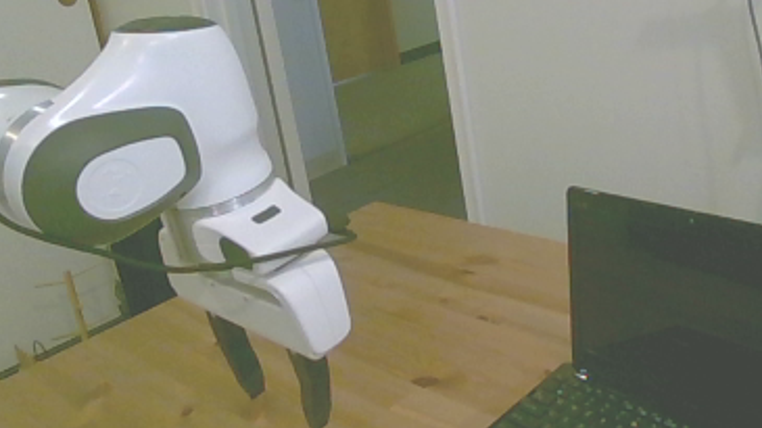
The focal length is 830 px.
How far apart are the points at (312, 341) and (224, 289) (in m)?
0.105
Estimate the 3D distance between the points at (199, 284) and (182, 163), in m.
0.175
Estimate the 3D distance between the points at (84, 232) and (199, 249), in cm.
10.1
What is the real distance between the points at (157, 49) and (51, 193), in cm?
11.4
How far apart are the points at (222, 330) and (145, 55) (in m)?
0.274
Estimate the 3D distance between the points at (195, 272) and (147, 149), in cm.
18.7
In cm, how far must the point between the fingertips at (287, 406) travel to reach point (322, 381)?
6.9
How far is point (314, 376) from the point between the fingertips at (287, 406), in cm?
7.7
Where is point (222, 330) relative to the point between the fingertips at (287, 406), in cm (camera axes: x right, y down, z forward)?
-5.4, -6.6, -0.4
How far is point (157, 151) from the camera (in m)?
0.536
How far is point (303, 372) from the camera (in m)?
0.648
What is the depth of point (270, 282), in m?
0.590
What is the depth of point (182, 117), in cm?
55.5
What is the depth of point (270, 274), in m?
0.589
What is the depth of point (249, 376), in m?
0.728
